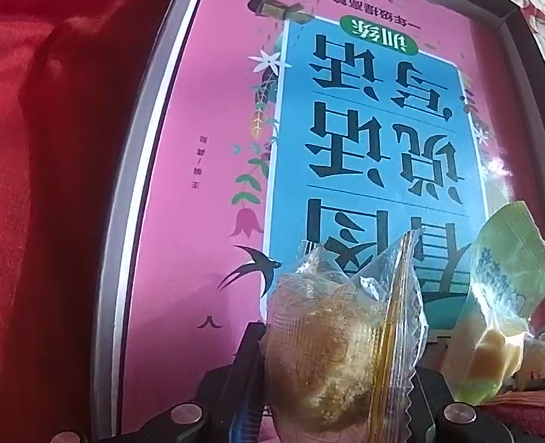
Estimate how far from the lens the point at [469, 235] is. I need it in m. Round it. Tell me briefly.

0.18m.

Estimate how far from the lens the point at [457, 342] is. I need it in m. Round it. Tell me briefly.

0.14m.

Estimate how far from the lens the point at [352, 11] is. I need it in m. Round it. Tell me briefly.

0.22m.

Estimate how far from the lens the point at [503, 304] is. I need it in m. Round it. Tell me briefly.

0.14m.

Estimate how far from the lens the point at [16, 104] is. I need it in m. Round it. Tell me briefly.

0.16m.

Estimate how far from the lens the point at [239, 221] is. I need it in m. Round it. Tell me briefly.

0.16m.

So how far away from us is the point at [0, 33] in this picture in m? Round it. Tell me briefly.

Its depth is about 0.17m.

